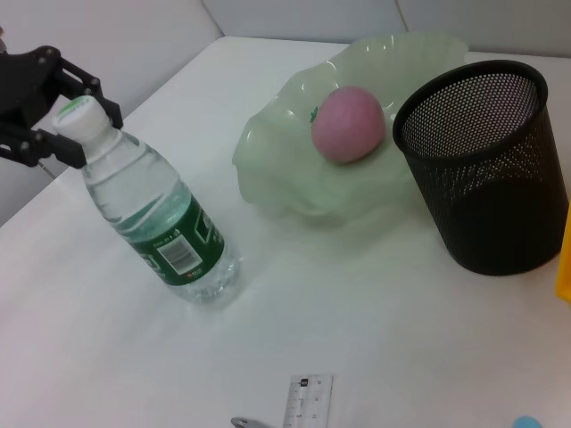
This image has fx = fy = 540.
What's the depth of the pale green fruit plate in this frame? Round it. Answer: It's roughly 49 cm from the lens.
Measure the width of the pink peach from the image. Round it. Answer: Roughly 7 cm.
Estimate the distance that separates the pink peach at (349, 125) and the pale green fruit plate at (285, 182). Round it. Answer: Estimated: 8 cm.
